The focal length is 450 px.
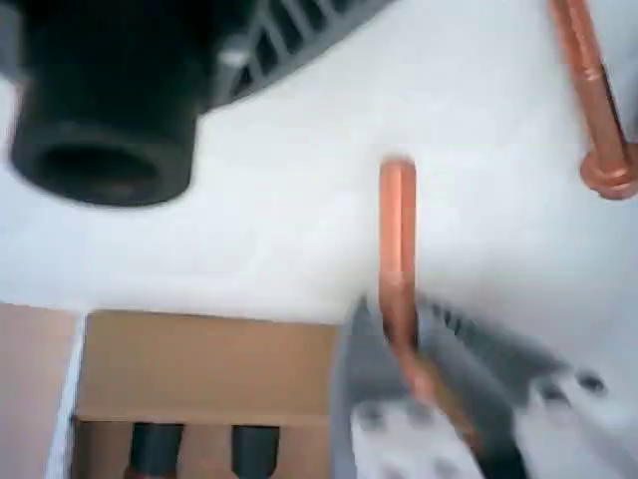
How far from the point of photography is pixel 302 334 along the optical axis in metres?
0.284

